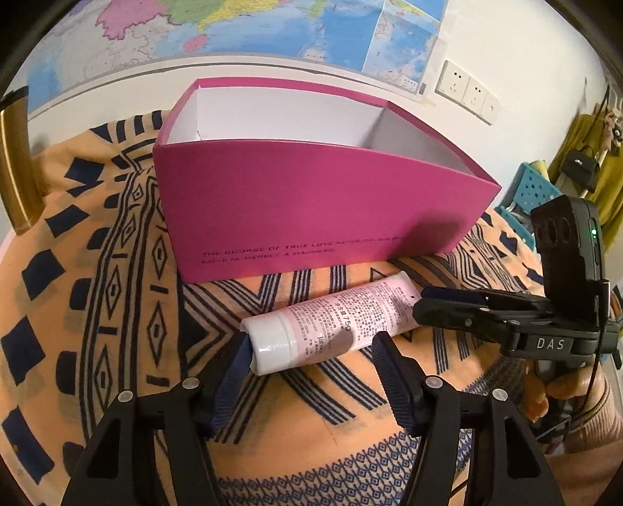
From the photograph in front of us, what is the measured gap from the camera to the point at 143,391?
0.103 meters

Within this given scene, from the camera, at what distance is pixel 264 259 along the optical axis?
16.3 centimetres

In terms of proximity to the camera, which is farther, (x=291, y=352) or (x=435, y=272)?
(x=435, y=272)

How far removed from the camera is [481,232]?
1.017 ft

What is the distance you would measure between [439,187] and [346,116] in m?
0.241

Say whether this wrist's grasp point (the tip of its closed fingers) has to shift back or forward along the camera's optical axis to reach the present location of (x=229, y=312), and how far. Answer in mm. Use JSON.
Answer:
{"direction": "forward", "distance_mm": 23}

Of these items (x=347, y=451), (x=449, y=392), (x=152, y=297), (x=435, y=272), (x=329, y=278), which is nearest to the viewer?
(x=449, y=392)

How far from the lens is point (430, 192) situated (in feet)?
0.513

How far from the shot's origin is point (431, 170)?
0.138 m

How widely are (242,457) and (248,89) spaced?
0.369 m

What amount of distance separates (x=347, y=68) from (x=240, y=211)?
1.193 feet

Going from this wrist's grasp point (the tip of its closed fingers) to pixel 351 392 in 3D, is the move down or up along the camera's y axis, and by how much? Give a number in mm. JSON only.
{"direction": "down", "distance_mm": 39}

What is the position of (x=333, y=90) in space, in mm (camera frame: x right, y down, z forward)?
(30, -263, 268)

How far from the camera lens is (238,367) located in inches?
3.70

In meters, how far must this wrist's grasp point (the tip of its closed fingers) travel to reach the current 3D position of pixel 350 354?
0.039

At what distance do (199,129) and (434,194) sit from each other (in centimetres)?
29.9

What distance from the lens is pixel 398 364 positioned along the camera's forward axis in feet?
0.277

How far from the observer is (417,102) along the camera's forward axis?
0.360 meters

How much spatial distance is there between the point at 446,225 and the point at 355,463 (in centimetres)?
21.3

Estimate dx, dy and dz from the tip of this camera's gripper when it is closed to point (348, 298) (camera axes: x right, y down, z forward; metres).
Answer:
(0.023, -0.019, 0.019)

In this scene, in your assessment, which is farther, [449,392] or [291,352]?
[291,352]

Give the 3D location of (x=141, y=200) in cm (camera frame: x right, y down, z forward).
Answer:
(-18.4, -7.9, 20.2)

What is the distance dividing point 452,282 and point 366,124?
0.281 meters

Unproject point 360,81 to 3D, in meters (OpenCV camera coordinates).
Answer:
(0.083, -0.335, 0.312)

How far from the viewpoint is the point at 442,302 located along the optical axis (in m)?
0.141

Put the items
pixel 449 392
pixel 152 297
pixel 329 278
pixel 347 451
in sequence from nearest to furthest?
pixel 449 392, pixel 347 451, pixel 152 297, pixel 329 278

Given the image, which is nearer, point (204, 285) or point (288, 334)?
point (288, 334)
